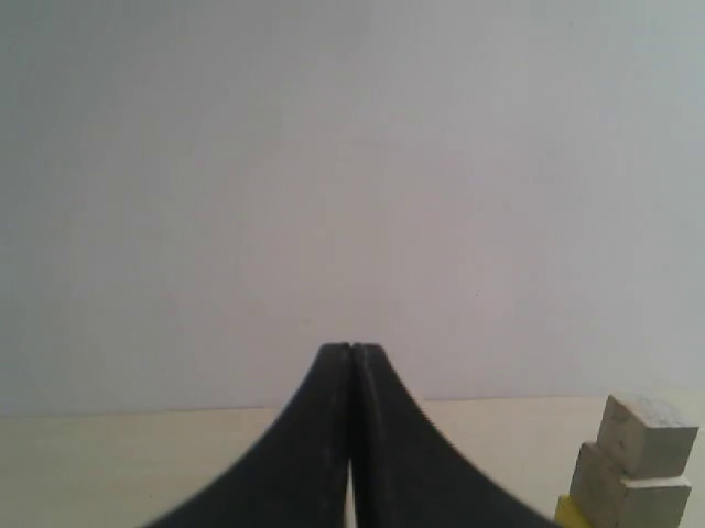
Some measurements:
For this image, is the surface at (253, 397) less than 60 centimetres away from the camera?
No
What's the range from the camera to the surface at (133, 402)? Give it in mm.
672 millimetres
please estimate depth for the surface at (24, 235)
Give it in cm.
59.5 centimetres
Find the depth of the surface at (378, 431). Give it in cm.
8.1 centimetres
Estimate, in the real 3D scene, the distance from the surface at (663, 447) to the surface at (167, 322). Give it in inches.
20.5 inches
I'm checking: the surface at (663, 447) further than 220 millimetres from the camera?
Yes
